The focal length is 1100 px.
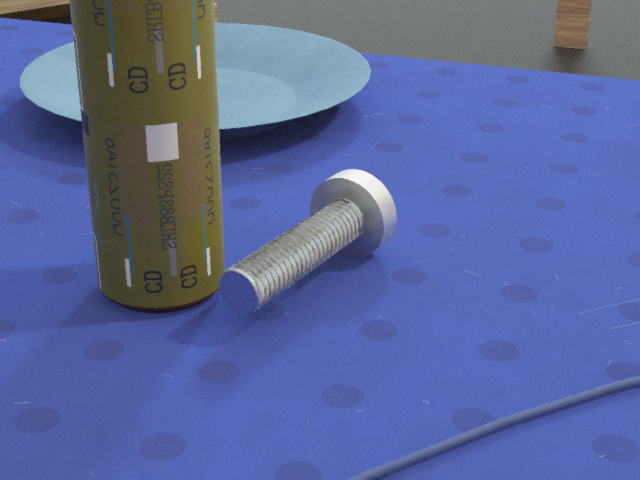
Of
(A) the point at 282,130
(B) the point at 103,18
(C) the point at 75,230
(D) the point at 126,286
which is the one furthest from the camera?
(A) the point at 282,130

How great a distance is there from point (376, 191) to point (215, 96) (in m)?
0.088

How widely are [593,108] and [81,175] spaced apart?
0.309m

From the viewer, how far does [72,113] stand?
0.610 metres

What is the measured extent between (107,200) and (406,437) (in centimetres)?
14.8

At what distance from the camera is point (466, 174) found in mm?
576

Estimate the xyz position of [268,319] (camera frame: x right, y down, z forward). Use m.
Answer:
(-0.021, 0.032, 0.442)

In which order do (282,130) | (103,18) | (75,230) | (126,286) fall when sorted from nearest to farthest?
(103,18)
(126,286)
(75,230)
(282,130)

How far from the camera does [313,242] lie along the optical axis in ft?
1.474

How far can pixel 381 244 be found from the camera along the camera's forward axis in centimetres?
48.1

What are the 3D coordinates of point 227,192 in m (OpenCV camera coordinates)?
(-0.047, -0.024, 0.555)

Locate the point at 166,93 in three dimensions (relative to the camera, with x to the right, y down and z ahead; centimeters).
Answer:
(-5.6, -5.4, 40.3)

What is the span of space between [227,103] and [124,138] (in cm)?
25.9

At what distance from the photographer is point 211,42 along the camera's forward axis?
0.413m

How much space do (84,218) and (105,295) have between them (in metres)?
0.087

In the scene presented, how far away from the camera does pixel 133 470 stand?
1.169ft

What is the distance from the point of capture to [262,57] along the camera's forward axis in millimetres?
729

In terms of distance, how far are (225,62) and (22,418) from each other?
39.4 cm

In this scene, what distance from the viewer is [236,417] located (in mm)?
382

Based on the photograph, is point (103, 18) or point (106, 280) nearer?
point (103, 18)

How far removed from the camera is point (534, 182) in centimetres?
56.7

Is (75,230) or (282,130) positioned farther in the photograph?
(282,130)

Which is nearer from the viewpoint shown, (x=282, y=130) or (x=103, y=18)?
(x=103, y=18)
